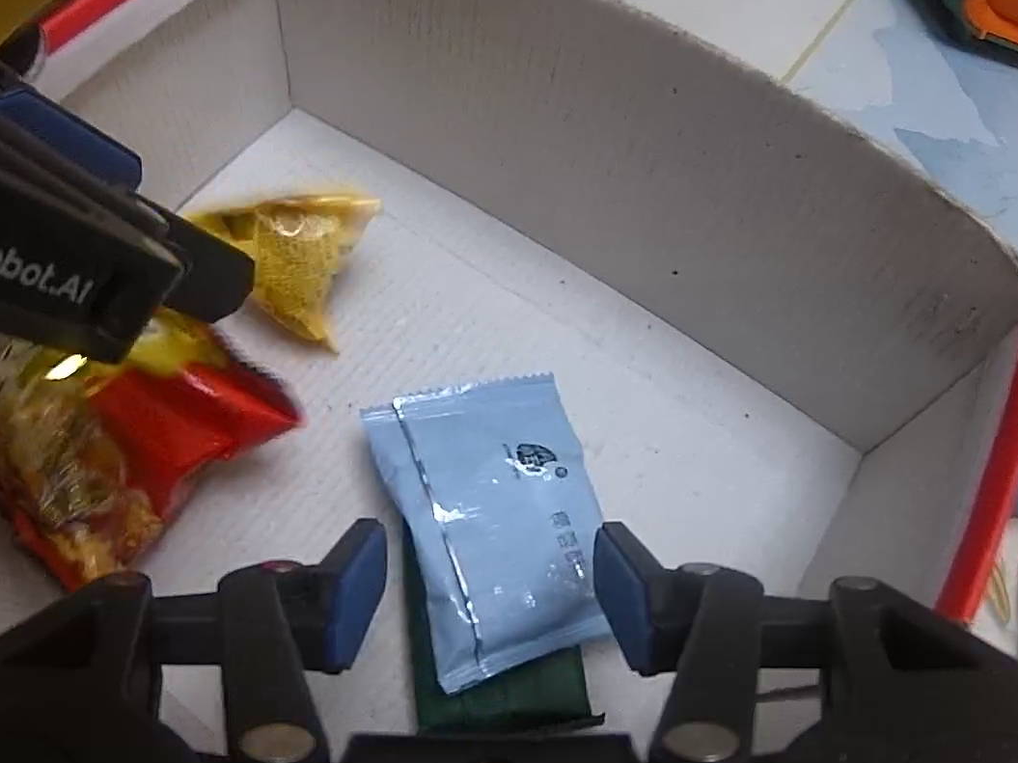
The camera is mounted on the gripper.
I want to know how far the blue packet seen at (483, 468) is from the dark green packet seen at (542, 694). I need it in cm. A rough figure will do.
6 cm.
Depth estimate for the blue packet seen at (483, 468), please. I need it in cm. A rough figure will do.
19 cm.
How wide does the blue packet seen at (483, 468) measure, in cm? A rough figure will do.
5 cm.
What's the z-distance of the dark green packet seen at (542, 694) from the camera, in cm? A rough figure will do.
18 cm.
